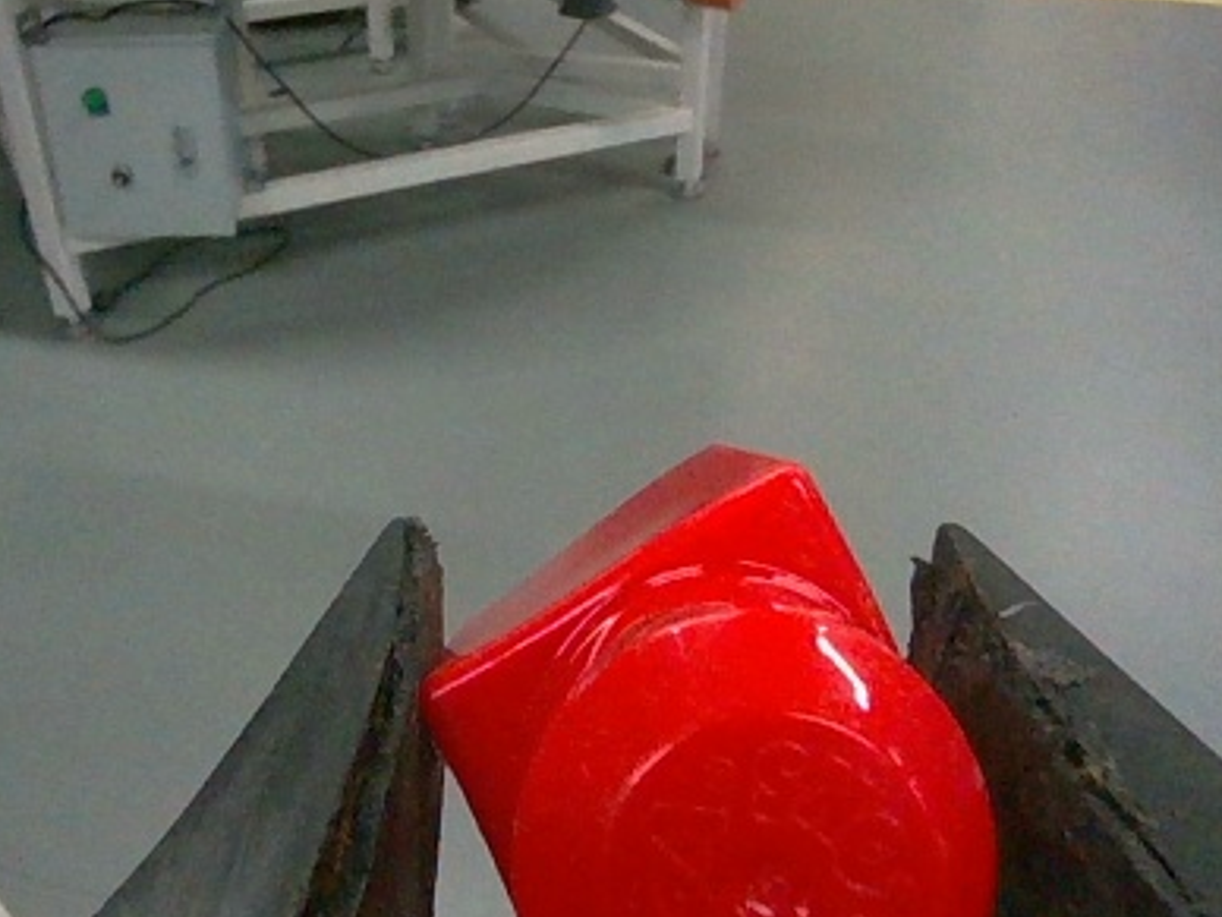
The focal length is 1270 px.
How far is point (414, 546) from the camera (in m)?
0.09
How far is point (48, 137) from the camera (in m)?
1.82
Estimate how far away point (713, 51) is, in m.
2.53
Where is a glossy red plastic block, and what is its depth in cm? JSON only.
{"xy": [729, 805], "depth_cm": 6.6}
